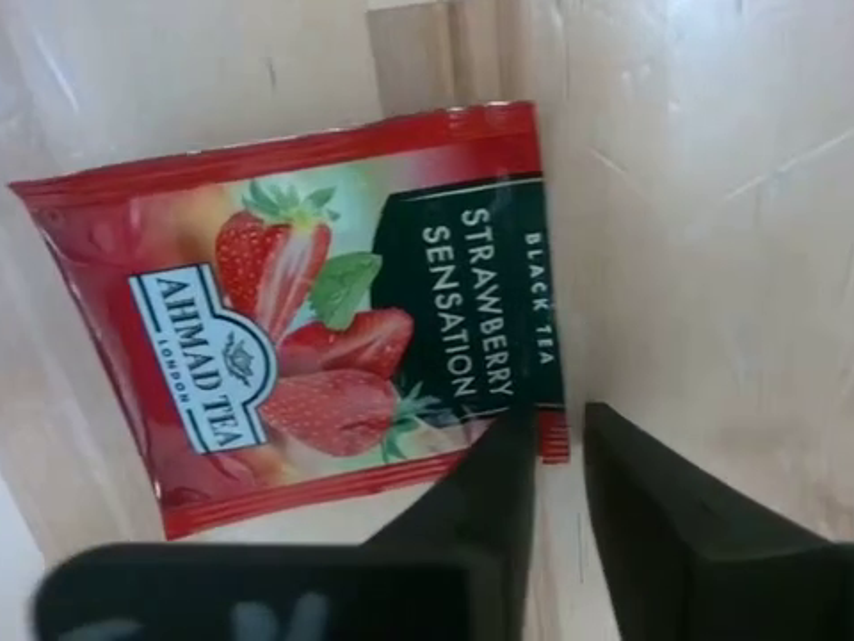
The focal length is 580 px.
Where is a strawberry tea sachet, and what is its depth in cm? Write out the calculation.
Location: (308, 275)
Edges: (101, 359), (550, 279)
Apparent size = √((550 − 101)² + (359 − 279)²) = 456 px
Actual size ≈ 7.0 cm
Distance = focal length × actual size ÷ apparent size = 580 × 7.0 ÷ 456 = 8.9 cm
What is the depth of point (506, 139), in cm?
8.1
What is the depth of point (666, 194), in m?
0.088
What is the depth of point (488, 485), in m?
0.073
